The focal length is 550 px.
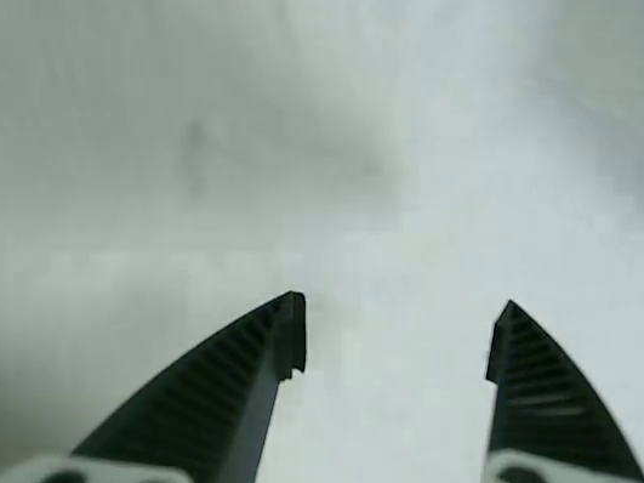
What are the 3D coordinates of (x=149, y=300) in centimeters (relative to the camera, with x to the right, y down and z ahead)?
(-5.1, 1.7, 16.4)

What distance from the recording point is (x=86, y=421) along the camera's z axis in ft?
0.549

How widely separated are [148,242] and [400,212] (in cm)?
7.5

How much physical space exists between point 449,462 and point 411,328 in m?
0.048

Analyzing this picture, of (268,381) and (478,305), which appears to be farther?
(478,305)

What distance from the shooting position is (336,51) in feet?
0.516

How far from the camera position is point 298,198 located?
0.535 ft

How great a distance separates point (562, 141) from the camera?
0.547ft

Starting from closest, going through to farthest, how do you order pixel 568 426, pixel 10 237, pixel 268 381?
pixel 568 426, pixel 268 381, pixel 10 237

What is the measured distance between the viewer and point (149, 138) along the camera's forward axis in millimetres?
157

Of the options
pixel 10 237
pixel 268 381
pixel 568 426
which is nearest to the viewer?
pixel 568 426

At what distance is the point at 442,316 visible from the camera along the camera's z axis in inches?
6.77

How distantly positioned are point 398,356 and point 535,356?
0.071 metres

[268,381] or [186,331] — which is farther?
[186,331]

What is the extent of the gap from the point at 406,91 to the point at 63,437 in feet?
0.477

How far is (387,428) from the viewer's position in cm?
17.6

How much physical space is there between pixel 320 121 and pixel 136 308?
7.7 centimetres

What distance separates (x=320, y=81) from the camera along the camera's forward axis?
15.8 cm

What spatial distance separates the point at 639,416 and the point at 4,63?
0.223 metres

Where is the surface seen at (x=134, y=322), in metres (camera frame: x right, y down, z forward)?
(-0.056, 0.024, 0.164)

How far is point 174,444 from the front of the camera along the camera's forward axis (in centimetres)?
8.5

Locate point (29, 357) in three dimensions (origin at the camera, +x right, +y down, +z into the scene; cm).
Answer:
(-8.5, 3.4, 16.3)

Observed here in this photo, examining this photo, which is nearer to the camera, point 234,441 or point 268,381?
point 234,441
